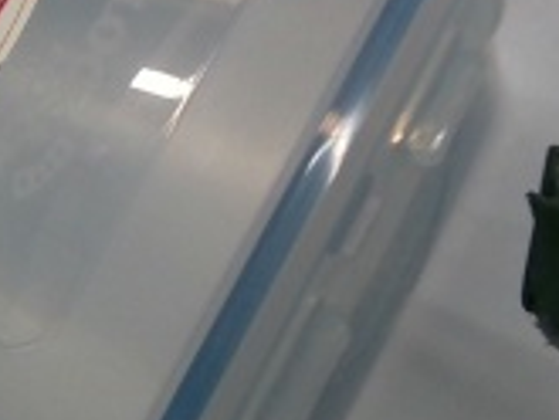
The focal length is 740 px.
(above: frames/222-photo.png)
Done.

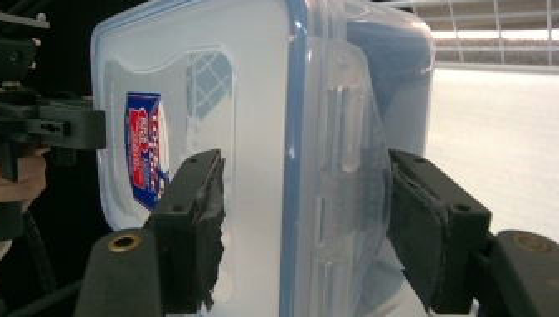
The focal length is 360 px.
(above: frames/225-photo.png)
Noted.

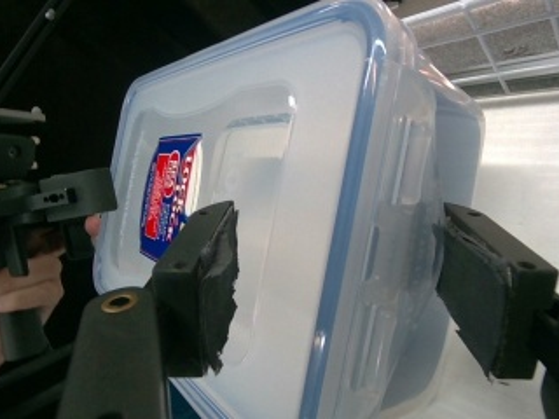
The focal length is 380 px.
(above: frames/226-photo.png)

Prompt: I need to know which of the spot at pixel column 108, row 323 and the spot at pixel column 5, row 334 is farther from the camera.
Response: It's the spot at pixel column 5, row 334.

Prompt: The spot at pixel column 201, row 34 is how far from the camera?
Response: It's roughly 128.3 centimetres from the lens.

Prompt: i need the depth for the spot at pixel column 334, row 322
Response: Roughly 7.7 centimetres.

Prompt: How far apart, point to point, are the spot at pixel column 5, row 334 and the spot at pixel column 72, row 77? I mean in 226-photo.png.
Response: Roughly 99.1 centimetres.

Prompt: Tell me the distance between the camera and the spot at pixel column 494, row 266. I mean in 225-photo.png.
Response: That's 6.5 centimetres.

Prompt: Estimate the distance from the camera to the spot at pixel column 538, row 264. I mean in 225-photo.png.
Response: Somewhere near 6.1 centimetres.

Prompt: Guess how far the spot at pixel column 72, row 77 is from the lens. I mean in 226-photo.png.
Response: Close to 105.7 centimetres.

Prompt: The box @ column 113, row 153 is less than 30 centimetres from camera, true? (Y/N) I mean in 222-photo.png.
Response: Y

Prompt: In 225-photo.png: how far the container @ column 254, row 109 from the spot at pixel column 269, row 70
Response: My estimate is 1.1 centimetres.

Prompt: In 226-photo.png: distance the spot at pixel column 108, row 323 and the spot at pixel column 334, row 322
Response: roughly 4.2 centimetres

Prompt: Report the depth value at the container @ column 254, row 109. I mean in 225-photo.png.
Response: Approximately 9.1 centimetres.

